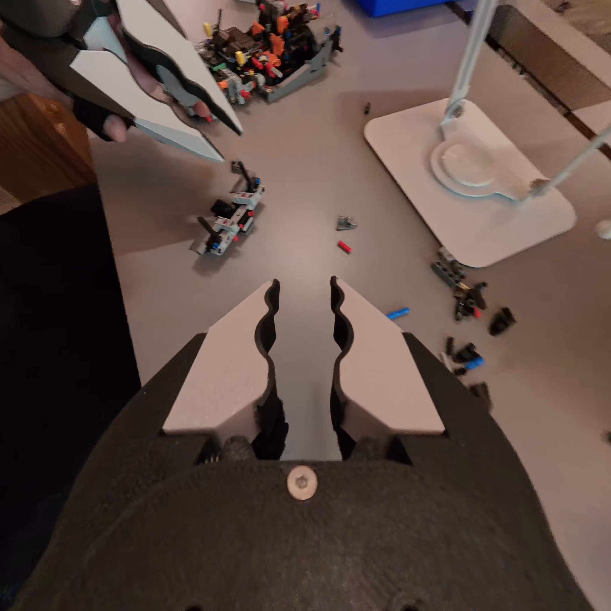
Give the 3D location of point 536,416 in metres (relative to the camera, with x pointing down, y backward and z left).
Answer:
(0.092, -0.213, -0.193)

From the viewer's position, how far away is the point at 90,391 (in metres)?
0.215

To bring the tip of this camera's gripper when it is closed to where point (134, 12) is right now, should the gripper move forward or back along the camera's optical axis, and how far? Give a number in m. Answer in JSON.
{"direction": "forward", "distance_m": 0.023}

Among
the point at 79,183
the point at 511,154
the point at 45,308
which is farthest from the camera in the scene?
the point at 79,183

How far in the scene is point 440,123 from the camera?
0.318 m

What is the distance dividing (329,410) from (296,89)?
395mm

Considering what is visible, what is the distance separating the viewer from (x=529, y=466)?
0.657 feet

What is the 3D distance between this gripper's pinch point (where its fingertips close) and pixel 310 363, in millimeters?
93

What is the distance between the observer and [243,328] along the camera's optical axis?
0.095 metres

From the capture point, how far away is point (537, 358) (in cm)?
23.1

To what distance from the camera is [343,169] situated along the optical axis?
29.7 centimetres

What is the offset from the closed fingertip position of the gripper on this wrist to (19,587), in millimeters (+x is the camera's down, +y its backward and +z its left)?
(209, -24, 197)

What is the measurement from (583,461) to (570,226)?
23.3 cm

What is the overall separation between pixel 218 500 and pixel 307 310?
0.192m

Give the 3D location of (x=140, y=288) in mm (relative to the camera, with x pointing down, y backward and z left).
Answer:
(-16, -235, 151)

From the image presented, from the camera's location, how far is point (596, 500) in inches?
7.65

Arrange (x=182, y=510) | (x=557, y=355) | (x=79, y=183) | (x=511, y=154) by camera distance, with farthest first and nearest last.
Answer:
(x=79, y=183) > (x=511, y=154) > (x=557, y=355) > (x=182, y=510)

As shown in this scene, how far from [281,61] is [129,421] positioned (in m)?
0.438

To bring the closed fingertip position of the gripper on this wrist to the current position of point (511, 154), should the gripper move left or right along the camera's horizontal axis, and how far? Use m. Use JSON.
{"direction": "right", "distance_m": 0.251}

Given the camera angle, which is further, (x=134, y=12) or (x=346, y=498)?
(x=134, y=12)

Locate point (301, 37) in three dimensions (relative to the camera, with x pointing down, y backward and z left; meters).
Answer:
(-0.347, -0.332, 0.006)

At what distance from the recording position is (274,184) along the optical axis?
11.18 inches

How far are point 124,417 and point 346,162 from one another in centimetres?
32.1

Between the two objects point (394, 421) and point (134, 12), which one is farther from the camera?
point (134, 12)

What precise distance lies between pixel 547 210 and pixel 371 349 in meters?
0.340

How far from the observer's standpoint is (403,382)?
0.075 m

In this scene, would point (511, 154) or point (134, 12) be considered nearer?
point (134, 12)
